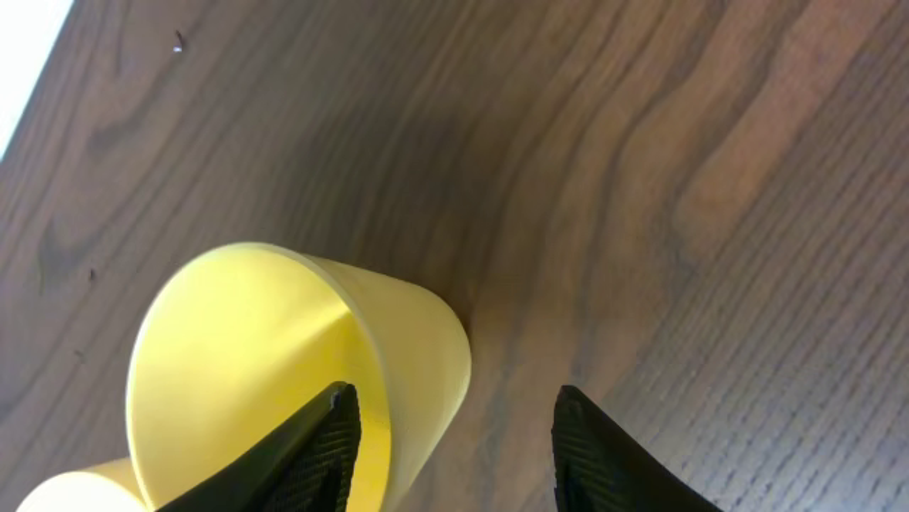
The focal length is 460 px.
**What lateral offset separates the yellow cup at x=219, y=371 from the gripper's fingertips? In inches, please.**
2.6 left

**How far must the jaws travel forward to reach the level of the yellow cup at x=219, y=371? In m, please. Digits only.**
0.032

